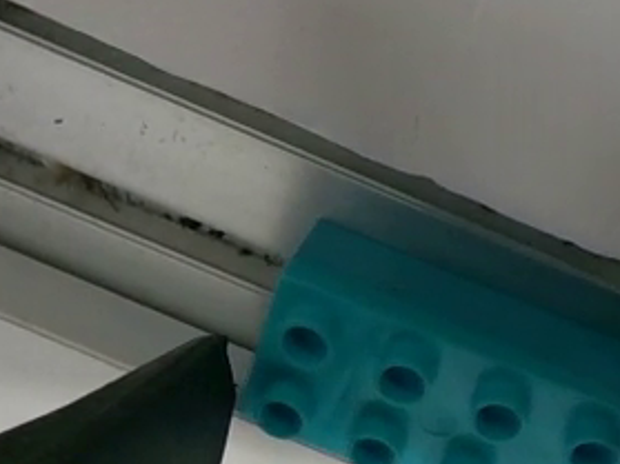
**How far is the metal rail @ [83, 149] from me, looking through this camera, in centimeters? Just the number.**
16.2

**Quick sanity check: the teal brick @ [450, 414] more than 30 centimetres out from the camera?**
No.

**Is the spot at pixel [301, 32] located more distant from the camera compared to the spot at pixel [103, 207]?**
No.

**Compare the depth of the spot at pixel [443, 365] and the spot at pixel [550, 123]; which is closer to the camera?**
spot at pixel [550, 123]

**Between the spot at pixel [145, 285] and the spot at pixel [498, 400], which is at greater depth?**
spot at pixel [145, 285]

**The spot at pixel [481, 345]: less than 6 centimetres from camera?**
No.

